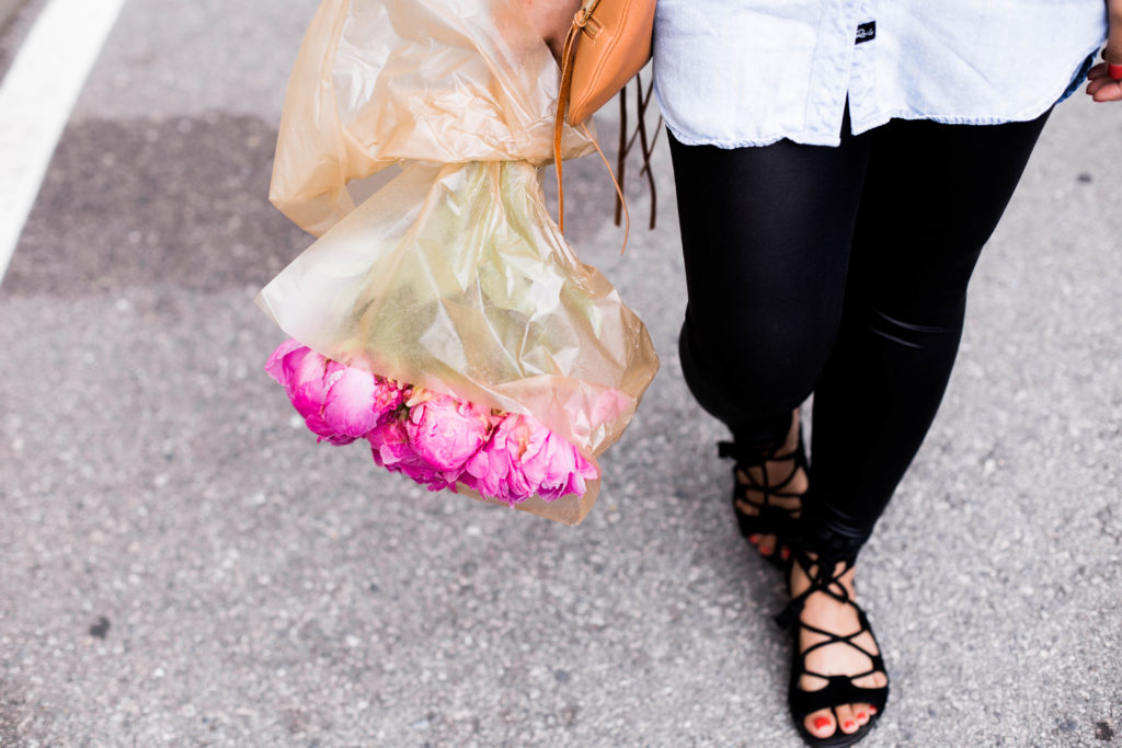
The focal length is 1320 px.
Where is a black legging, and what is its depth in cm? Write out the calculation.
Pixel: (838, 294)
Endpoints: (804, 529), (889, 123)
Size in pixels = √((889 - 804)² + (529 - 123)²) = 415 px
Real size ≈ 38.6 cm
Depth = focal length × real size / size in pixels = 1320 × 38.6 / 415 = 122.8 cm
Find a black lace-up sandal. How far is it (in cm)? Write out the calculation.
Pixel: (767, 493)
Endpoints: (756, 448), (782, 570)
Size in pixels = √((782 - 756)² + (570 - 448)²) = 125 px
Real size ≈ 14.9 cm
Depth = focal length × real size / size in pixels = 1320 × 14.9 / 125 = 157.3 cm
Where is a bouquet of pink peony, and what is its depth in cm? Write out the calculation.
Pixel: (431, 432)
Endpoints: (265, 369), (586, 485)
Size in pixels = √((586 - 265)² + (485 - 369)²) = 341 px
Real size ≈ 30.6 cm
Depth = focal length × real size / size in pixels = 1320 × 30.6 / 341 = 118.5 cm
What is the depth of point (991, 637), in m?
1.502
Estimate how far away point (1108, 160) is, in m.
2.108
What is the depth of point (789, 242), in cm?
116.4
